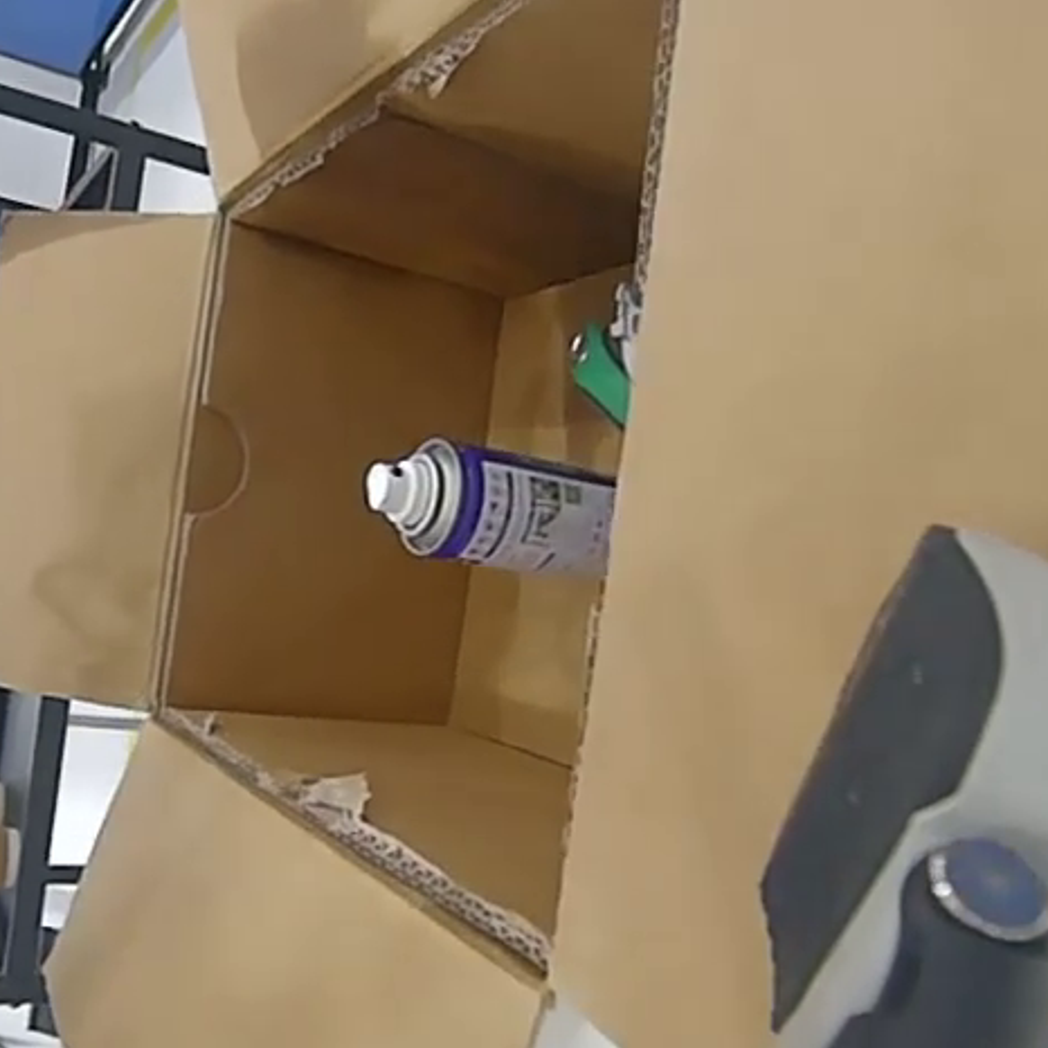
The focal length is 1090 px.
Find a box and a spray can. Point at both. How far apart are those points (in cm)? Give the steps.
Box: pixel (884, 70), depth ≈ 15.6 cm
Spray can: pixel (484, 507), depth ≈ 39.1 cm
Difference across the image ≈ 8.0 cm
Depth difference = 39.1 - 15.6 = 23.5 cm
Total distance = sqrt(difference across the image^2 + depth difference^2) = sqrt(8.0^2 + 23.5^2) = 24.8 cm
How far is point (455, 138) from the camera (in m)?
0.370
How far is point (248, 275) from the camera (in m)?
0.492
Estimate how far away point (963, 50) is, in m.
0.140
